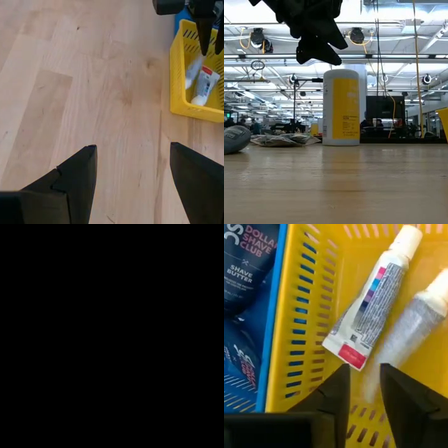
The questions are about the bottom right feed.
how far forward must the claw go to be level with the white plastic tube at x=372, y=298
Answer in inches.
1.5
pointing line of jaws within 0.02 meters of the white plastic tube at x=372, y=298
no
